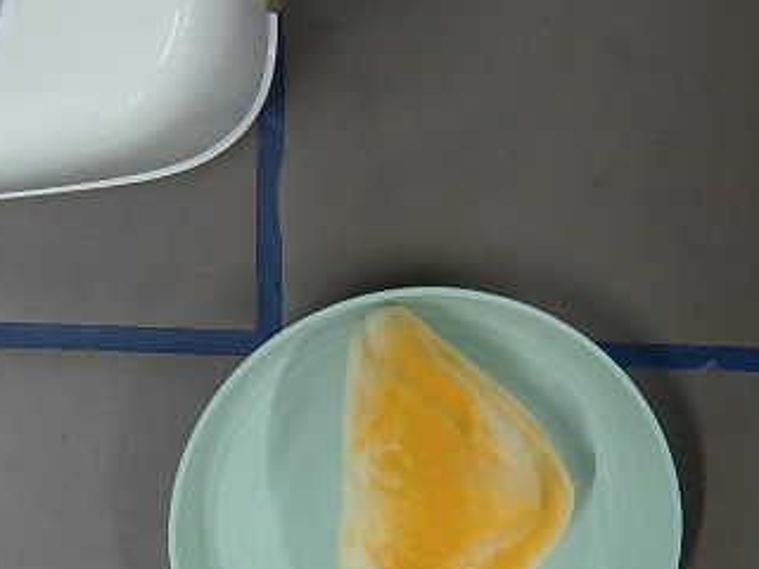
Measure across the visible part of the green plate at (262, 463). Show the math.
Actual span ~ 20.0 cm
Opposite edges: (169, 531), (679, 531)
Apparent span = 679 - 169 = 510 px
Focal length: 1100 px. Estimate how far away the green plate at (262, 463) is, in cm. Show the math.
Distance from the camera = focal length * actual span / apparent span = 1100 * 20.0 / 510 = 43.1 cm
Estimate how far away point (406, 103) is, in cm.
41.4
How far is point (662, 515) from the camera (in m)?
0.433
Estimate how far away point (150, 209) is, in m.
0.419
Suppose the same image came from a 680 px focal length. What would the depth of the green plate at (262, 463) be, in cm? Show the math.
Distance from the camera = focal length * actual span / apparent span = 680 * 20.0 / 510 = 26.7 cm
